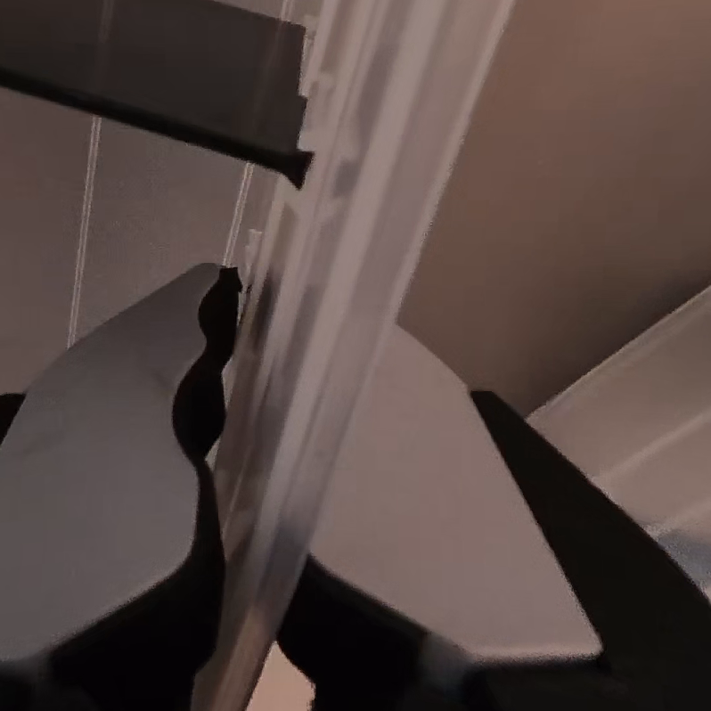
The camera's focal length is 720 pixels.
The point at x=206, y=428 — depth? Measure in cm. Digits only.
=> 10.4
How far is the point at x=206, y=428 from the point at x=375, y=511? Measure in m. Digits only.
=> 0.035
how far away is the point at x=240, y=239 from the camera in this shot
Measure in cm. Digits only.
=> 17.1
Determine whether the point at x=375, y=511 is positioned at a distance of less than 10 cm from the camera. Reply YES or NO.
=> YES
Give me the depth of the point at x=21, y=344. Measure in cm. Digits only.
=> 19.2
